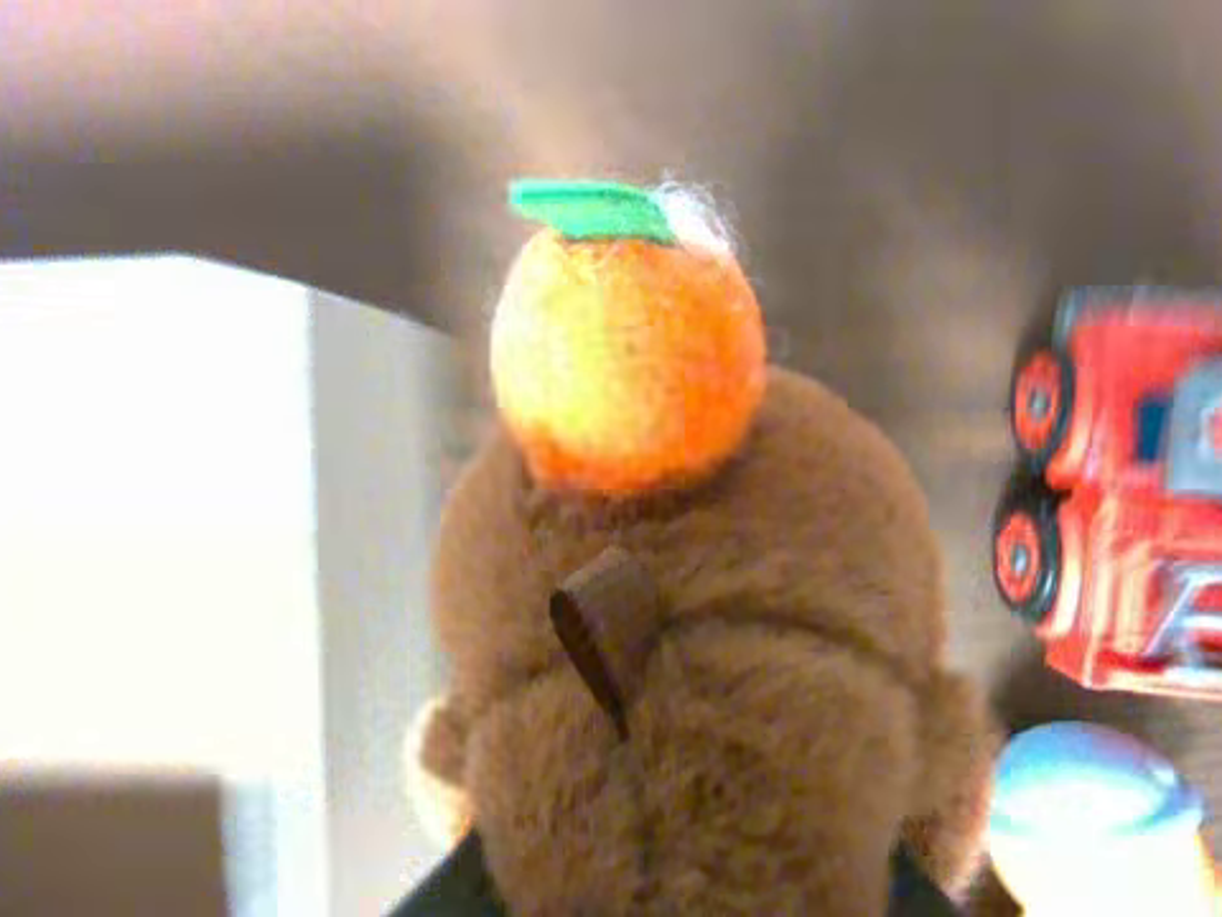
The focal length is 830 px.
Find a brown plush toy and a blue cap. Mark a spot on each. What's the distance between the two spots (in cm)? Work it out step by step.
Brown plush toy: pixel (795, 767), depth ≈ 6.2 cm
Blue cap: pixel (1088, 785), depth ≈ 20.0 cm
Gap across the image ≈ 10.8 cm
Depth gap = 20.0 - 6.2 = 13.8 cm
Straight-line distance = √(gap across the image² + depth gap²) = √(10.8² + 13.8²) = 17.5 cm
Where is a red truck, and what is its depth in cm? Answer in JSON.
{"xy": [1190, 429], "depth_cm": 17.6}
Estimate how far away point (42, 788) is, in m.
0.26
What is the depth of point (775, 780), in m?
0.06
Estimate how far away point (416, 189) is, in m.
0.25
